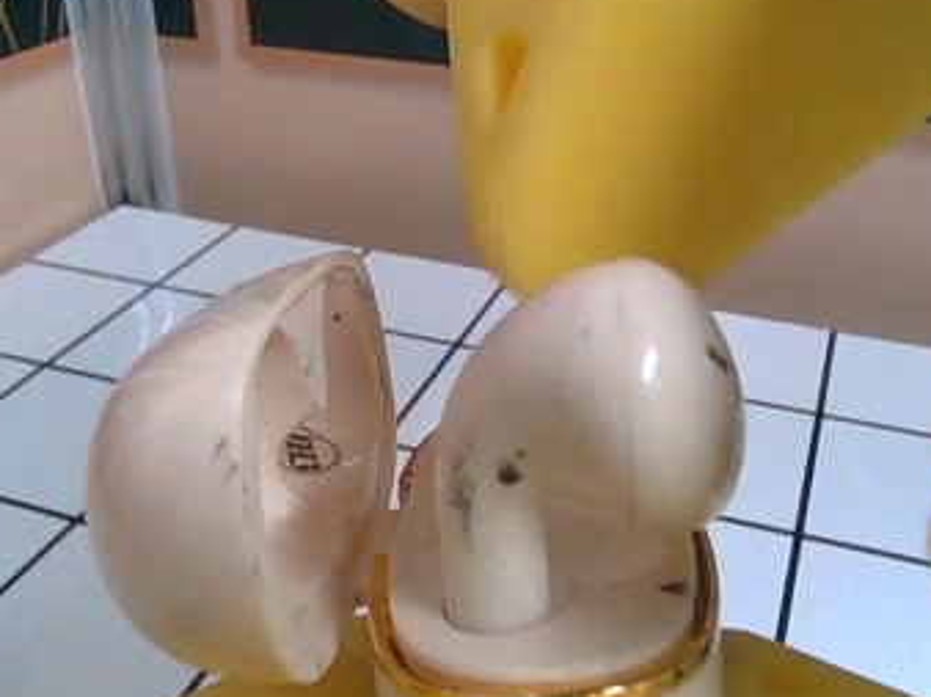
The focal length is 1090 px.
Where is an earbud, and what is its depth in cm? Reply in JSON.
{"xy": [599, 406], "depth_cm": 5.8}
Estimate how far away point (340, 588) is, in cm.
7.2
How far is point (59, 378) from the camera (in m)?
0.575
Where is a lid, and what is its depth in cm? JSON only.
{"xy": [243, 439], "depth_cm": 6.0}
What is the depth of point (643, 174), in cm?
7.7
